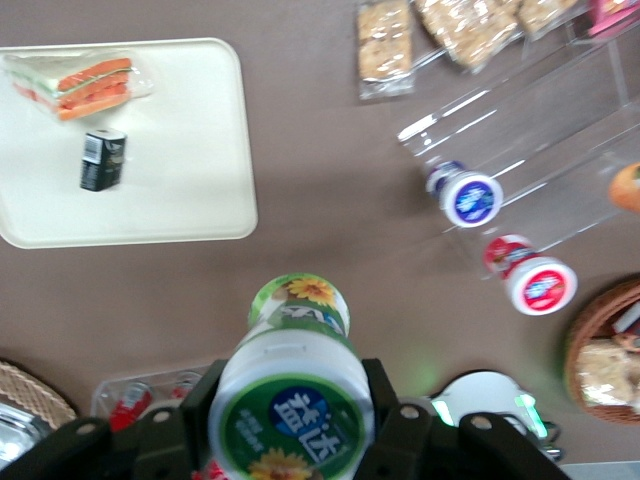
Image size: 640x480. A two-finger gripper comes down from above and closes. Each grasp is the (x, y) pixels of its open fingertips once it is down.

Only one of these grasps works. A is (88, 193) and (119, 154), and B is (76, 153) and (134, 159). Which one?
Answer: B

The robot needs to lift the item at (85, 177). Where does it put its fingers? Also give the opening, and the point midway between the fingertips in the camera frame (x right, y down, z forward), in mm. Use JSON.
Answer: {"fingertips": [[82, 140], [125, 180]], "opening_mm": 69, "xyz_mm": [-289, -105, 503]}

